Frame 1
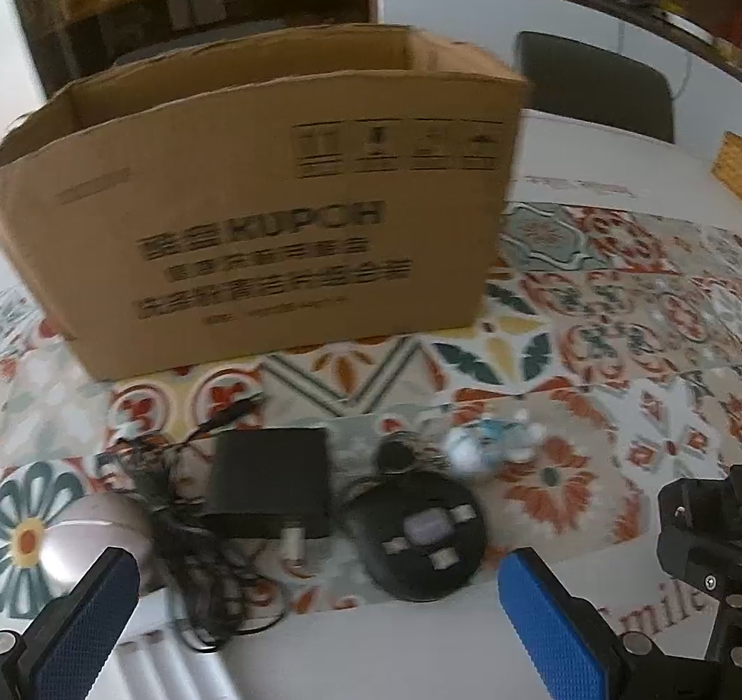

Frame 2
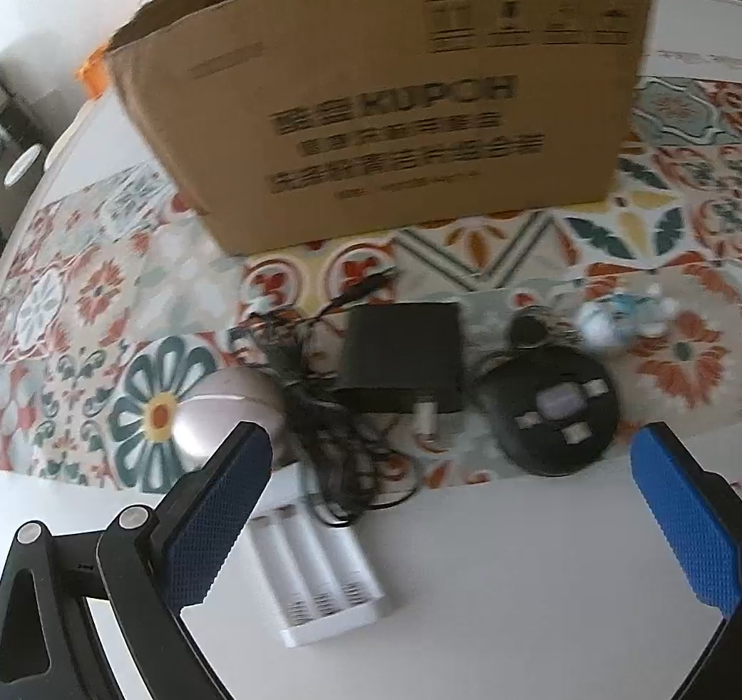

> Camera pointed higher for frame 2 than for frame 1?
no
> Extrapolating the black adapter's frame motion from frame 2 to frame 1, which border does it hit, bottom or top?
bottom
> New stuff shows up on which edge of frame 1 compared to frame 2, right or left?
right
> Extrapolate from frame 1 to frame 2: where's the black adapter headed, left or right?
right
